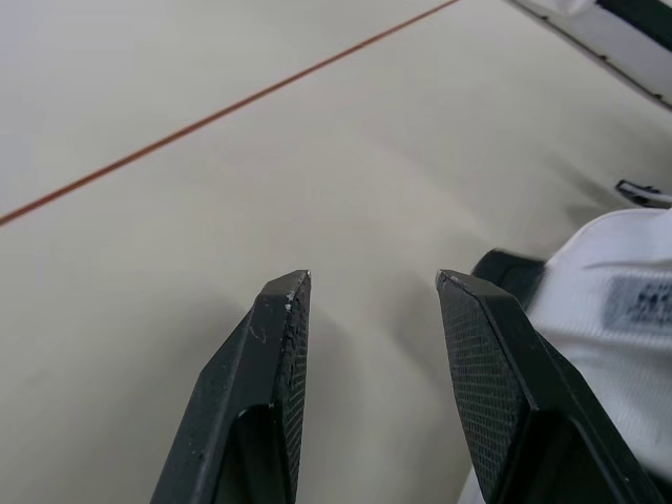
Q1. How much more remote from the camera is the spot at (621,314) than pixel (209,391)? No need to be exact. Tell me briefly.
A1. by 35 mm

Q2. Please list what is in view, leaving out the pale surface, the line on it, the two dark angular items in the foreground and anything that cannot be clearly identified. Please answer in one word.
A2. Fabric

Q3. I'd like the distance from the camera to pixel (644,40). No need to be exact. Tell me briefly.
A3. Looks like 262 mm.

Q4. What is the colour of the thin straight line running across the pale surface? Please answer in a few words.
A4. Reddish-brown

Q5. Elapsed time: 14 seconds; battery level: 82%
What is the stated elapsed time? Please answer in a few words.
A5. 14 seconds

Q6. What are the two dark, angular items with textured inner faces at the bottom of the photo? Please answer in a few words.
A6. Gripper fingers

